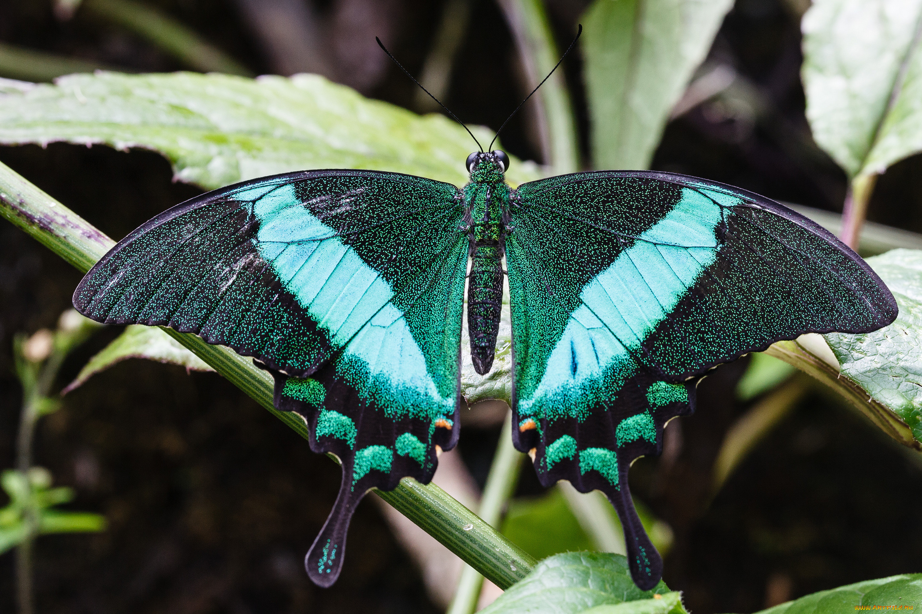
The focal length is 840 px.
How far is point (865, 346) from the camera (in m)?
0.086
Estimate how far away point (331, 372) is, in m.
0.095
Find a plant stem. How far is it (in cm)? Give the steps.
Position in the image: (844, 389)
Endpoints: (778, 341), (920, 444)
Size in the image = sqrt((920 - 778)**2 + (444 - 341)**2) = 175 px
True size ~ 1.9 cm
Distance = focal length * true size / size in the image = 840 * 1.9 / 175 = 9.1 cm
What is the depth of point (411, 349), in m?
0.098
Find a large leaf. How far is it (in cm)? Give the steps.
Position in the image: (138, 348)
Endpoints: (61, 391), (199, 358)
Size in the image = sqrt((199 - 61)**2 + (391 - 358)**2) = 142 px
True size ~ 1.7 cm
Distance = focal length * true size / size in the image = 840 * 1.7 / 142 = 10.1 cm
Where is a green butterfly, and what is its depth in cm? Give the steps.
Position in the image: (406, 300)
Endpoints: (74, 300), (892, 311)
Size in the image = sqrt((892 - 74)**2 + (311 - 300)**2) = 818 px
True size ~ 9.1 cm
Distance = focal length * true size / size in the image = 840 * 9.1 / 818 = 9.3 cm
